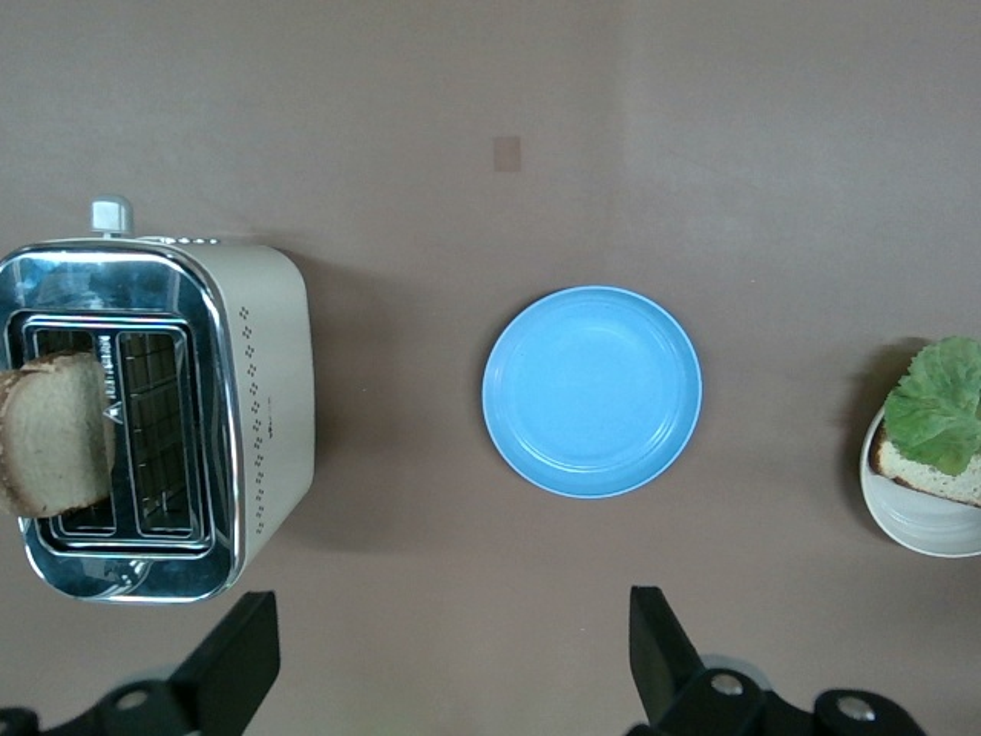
Which object is more distant from the gripper's fingertips, the toaster or the toast slice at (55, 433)? -> The toast slice.
What should the robot do to move the toast slice at (55, 433) to where the blue plate at (593, 374) is? Give the distances along the camera's left/right, up/down and forward/back. In centimeters, please. -> 36.6 centimeters to the right, then 3.6 centimeters up, then 18.5 centimeters forward.
